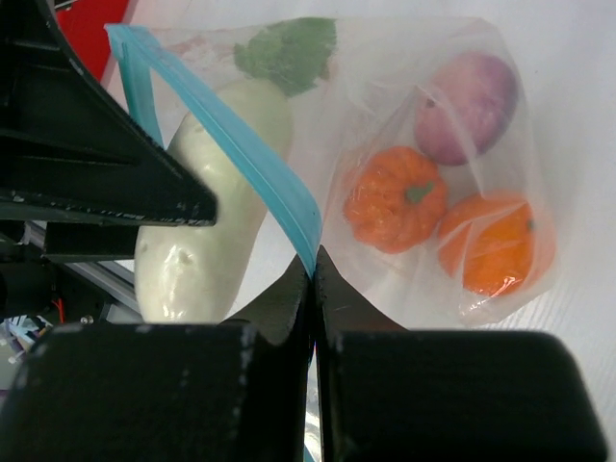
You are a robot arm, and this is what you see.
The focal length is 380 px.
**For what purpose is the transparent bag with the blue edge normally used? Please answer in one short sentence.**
It is normally used to store and carry items such as food.

**Could you estimate how far the zip-top bag at pixel (x=481, y=107) is from the camera? No need to be exact. Say it as you would aloud.**
twenty-nine centimetres

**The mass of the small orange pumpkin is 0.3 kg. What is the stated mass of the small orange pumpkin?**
0.3 kg

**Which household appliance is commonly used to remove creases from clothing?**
An iron

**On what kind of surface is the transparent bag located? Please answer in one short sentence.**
The bag is on a plain white surface.

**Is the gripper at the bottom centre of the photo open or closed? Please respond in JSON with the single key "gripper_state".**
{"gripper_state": "closed"}

